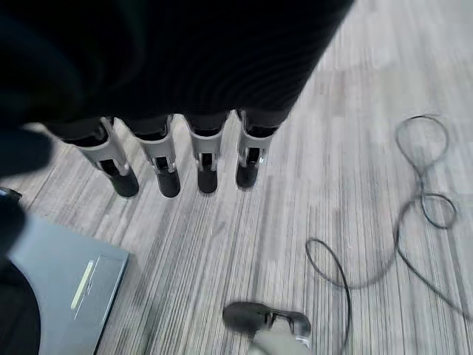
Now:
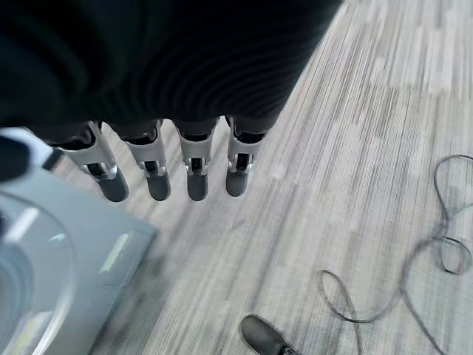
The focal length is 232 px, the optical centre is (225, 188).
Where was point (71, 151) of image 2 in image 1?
on the gripper
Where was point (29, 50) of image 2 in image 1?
on the gripper
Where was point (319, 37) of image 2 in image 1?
on the gripper
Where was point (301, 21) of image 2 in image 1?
on the gripper
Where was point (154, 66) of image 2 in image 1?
on the gripper
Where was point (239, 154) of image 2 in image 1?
on the gripper
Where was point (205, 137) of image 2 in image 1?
on the gripper
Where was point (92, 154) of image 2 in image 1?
on the gripper
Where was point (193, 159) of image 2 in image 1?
on the gripper
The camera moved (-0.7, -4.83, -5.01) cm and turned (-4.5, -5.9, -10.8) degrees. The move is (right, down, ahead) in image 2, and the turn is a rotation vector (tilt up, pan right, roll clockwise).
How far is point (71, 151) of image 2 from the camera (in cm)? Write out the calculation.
In image 1: it moves with the camera, so can't triangulate
Estimated depth ≈ 9.6 cm
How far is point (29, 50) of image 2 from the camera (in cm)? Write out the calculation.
In image 1: it moves with the camera, so can't triangulate
Estimated depth ≈ 3.9 cm
